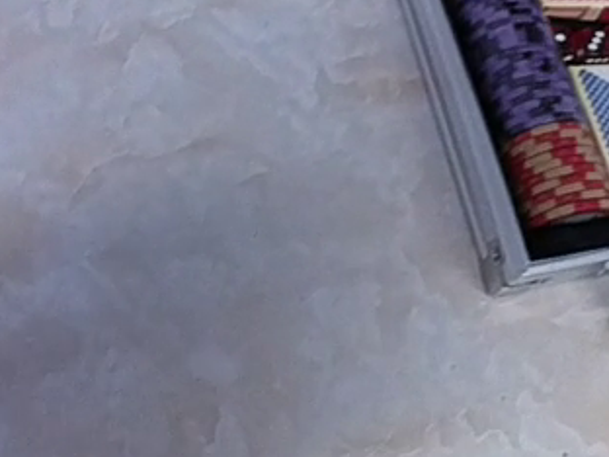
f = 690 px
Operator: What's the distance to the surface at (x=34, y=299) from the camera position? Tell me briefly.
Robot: The camera is 0.235 meters from the surface at (x=34, y=299).
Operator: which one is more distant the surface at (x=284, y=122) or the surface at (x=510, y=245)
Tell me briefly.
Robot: I think the surface at (x=284, y=122).
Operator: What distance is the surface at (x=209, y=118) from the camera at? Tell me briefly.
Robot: Estimated at 0.269 meters.
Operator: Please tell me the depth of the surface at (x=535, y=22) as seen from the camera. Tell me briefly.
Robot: 0.254 meters, roughly.
